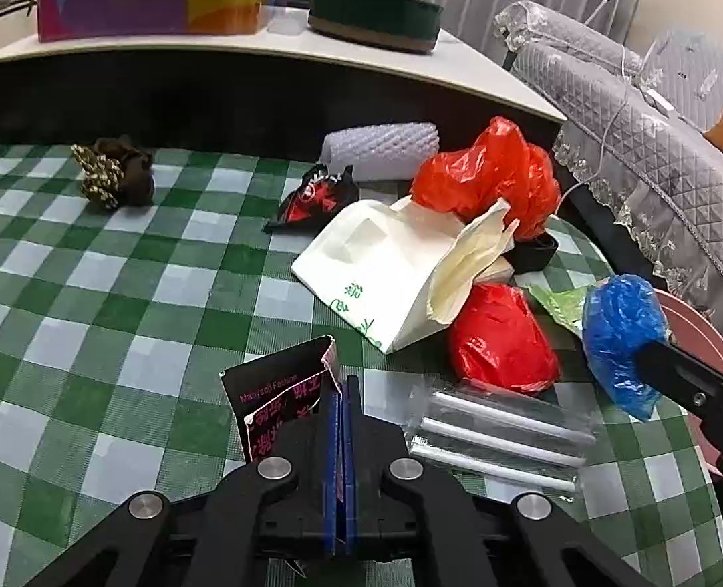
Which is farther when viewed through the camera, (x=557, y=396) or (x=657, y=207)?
(x=657, y=207)

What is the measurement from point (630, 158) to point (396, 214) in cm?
87.1

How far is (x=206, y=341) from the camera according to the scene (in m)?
0.197

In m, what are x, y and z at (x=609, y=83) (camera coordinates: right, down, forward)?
(0.743, -0.614, 0.940)

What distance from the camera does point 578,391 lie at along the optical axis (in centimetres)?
22.4

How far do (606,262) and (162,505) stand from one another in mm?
398

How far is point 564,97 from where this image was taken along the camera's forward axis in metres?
1.074

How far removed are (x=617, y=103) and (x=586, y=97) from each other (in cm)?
14.9

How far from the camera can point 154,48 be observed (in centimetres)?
25.9

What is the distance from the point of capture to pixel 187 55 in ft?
0.878

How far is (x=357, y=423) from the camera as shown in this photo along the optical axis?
0.306ft

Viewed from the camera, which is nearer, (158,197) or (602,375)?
(602,375)

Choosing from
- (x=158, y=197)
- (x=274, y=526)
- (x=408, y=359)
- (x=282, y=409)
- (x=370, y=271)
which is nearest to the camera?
(x=274, y=526)

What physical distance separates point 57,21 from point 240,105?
0.737 ft

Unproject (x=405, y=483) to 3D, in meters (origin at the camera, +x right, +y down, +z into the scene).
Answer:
(0.008, 0.035, 0.070)

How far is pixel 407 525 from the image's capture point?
6.3cm

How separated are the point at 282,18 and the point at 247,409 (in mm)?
387

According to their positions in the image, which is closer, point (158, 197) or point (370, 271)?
point (370, 271)

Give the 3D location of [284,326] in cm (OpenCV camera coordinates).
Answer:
(-4.0, 1.8, 21.5)

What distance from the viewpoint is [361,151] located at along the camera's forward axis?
0.954ft

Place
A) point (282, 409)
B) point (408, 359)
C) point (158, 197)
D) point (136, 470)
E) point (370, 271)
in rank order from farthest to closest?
point (158, 197)
point (370, 271)
point (408, 359)
point (136, 470)
point (282, 409)

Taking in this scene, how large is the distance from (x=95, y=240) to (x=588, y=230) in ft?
3.725

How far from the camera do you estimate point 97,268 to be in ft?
0.695
